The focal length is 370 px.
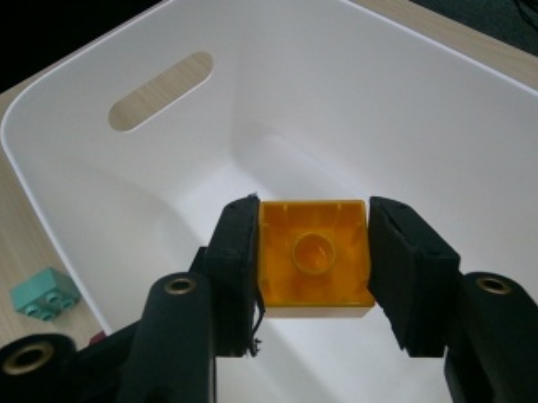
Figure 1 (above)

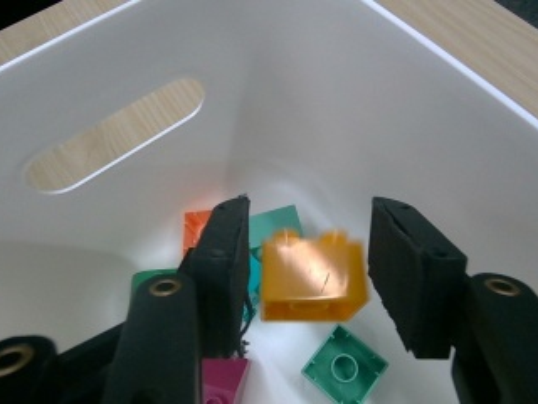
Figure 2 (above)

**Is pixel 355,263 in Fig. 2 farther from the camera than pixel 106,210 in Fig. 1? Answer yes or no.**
No.

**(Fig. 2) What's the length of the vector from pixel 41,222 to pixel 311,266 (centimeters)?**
13.9 cm.

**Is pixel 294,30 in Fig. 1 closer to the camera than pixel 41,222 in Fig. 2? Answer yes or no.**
No.

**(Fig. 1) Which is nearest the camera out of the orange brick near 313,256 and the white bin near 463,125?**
The orange brick.

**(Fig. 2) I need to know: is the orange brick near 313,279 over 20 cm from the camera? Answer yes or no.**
No.

